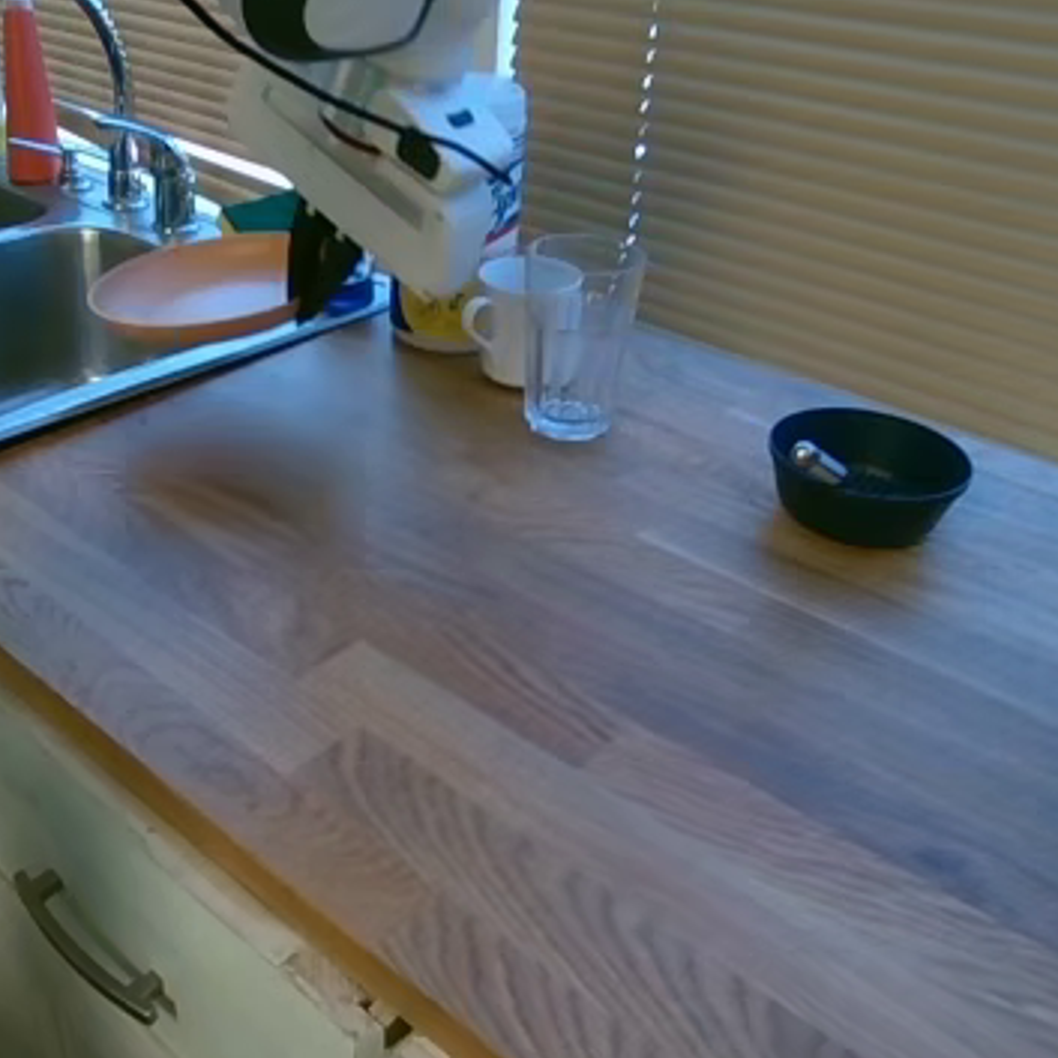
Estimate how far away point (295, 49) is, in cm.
58.3
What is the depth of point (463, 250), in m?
0.697
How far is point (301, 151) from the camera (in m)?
0.745
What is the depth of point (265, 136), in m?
0.760
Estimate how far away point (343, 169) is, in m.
0.728
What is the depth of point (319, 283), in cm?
79.4
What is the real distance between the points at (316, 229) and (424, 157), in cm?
12.9
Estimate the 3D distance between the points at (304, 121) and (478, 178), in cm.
13.4
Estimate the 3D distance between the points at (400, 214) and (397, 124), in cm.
6.2
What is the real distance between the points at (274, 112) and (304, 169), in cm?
4.0
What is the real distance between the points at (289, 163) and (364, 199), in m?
0.065
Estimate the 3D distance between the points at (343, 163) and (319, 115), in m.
0.032
